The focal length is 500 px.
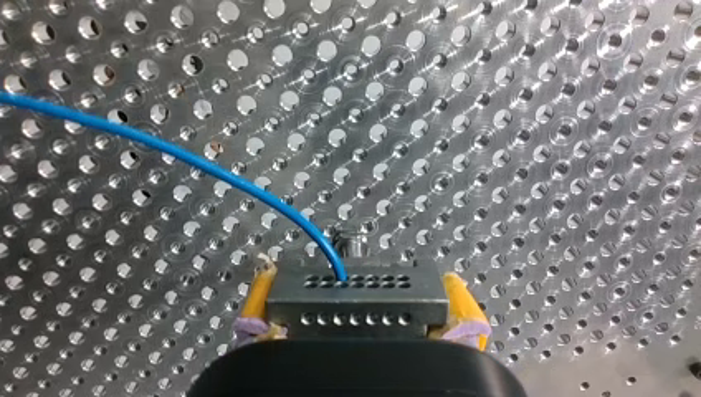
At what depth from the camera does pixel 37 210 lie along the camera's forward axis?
25.1 centimetres

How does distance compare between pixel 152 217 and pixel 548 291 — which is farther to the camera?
pixel 548 291

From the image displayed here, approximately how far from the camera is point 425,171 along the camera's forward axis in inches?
9.89

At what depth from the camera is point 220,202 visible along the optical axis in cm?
25.4

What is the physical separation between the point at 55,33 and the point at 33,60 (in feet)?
0.054

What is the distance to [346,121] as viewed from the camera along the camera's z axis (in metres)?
0.239

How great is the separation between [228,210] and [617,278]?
0.721 feet

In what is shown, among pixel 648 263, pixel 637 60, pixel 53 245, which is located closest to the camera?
pixel 637 60

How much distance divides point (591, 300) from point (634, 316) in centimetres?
3.1

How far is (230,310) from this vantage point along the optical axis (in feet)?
0.927

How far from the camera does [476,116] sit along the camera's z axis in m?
0.241

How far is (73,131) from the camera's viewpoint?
23.5cm

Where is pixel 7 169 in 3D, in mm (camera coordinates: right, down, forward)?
(-167, -21, 241)

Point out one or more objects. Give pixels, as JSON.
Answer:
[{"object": "blue cable", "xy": [207, 169]}, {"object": "dark grey connector", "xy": [356, 290]}]

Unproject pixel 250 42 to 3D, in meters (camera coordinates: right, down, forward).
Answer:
(-0.045, -0.076, 0.221)

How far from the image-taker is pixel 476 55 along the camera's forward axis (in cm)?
22.9

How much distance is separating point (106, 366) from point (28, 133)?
0.141 m

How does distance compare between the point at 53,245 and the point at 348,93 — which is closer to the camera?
the point at 348,93
